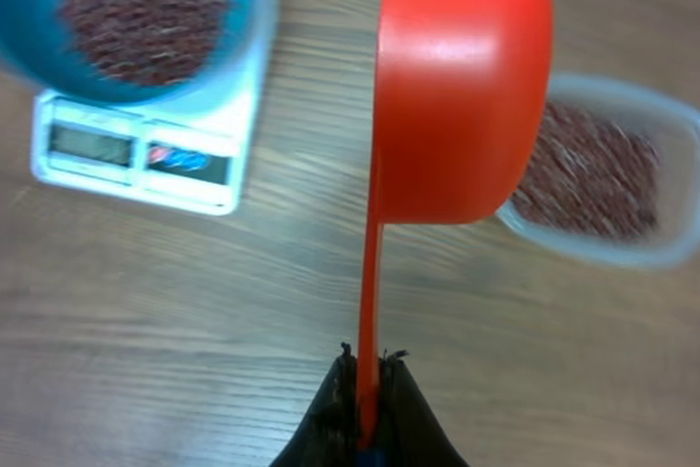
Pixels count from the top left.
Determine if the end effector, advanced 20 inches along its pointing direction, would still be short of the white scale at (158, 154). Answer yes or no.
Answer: No.
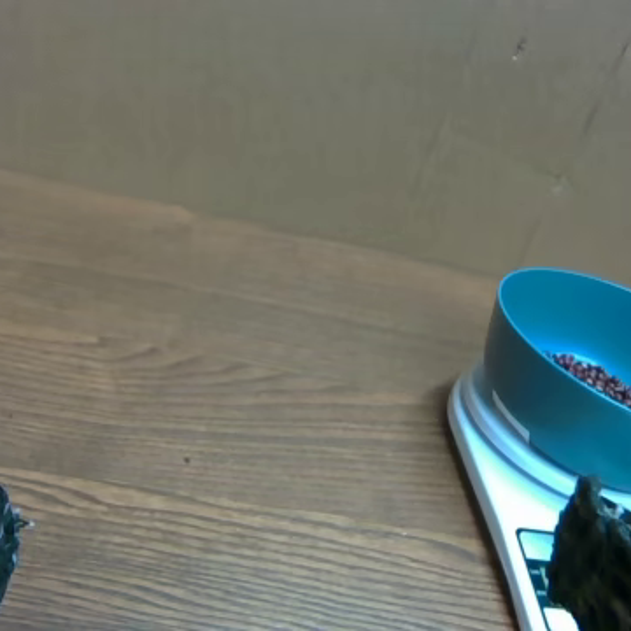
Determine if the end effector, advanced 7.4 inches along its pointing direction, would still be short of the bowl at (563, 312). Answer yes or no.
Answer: Yes.
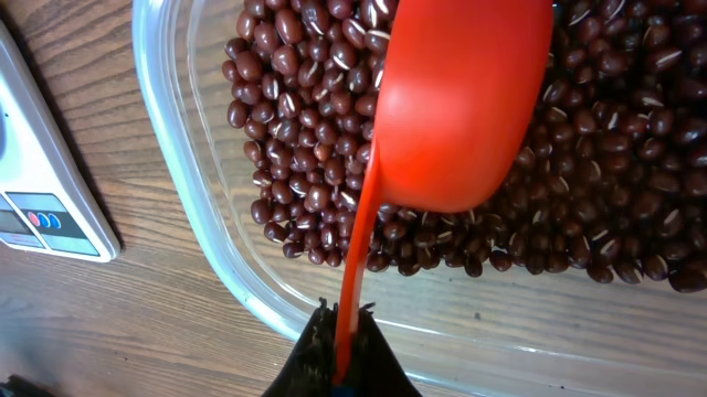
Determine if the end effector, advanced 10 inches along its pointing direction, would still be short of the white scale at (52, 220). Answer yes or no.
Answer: No.
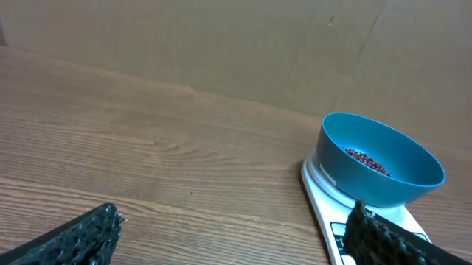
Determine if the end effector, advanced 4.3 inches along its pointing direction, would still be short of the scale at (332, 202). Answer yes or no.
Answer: Yes.
